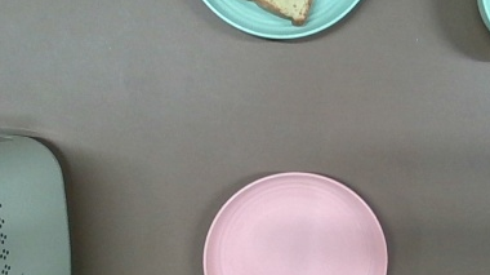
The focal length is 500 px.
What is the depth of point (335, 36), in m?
0.523
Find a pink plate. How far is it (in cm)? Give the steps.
Pixel: (295, 260)
Edge pixels: (203, 260), (387, 260)
Apparent span = 387 - 203 = 184 px
Actual span ≈ 20.1 cm
Distance = focal length × actual span / apparent span = 500 × 20.1 / 184 = 54.6 cm
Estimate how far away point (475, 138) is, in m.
0.546
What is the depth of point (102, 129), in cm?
53.2
